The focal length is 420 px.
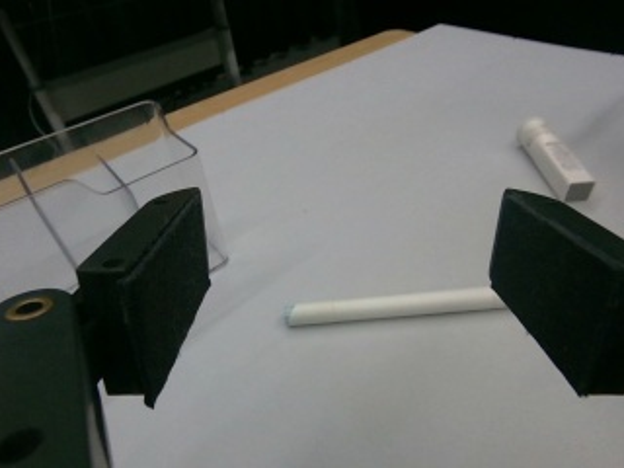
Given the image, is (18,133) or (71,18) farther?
(71,18)

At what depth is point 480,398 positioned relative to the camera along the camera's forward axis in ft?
0.674

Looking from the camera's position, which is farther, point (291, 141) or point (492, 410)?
point (291, 141)

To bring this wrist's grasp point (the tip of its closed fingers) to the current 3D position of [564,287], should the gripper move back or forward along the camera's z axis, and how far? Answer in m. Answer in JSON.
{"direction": "back", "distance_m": 0.024}

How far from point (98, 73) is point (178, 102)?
58.3 centimetres

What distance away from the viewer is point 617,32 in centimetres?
73.8

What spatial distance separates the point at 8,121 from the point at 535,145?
176.9 centimetres

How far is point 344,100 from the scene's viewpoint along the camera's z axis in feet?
1.580

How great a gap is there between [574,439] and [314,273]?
16.4 centimetres

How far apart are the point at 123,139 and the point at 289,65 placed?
2.374 m

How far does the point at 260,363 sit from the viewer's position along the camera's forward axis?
0.234 m

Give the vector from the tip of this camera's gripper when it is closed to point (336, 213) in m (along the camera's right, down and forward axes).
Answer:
(0.012, -0.011, 0.220)

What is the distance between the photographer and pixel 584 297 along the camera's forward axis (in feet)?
0.257

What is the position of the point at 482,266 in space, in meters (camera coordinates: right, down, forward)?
(0.110, 0.021, 0.271)

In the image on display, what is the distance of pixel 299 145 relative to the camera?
41.3cm

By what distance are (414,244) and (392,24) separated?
121.8cm

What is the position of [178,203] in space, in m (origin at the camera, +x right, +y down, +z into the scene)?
(-0.031, -0.007, 0.098)

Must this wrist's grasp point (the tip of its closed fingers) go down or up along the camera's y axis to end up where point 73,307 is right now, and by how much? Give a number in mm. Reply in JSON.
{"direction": "down", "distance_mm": 17}

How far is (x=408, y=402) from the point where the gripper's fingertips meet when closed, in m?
0.140

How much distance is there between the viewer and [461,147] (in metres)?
0.381

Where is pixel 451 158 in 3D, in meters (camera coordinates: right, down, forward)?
(0.122, -0.066, 0.368)

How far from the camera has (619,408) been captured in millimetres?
195

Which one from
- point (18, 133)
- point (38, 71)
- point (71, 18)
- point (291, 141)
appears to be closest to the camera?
point (291, 141)

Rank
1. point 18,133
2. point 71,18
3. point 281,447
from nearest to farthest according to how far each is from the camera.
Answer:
point 281,447, point 18,133, point 71,18

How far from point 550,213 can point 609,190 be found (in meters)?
0.284

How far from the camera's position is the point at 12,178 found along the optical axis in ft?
0.779
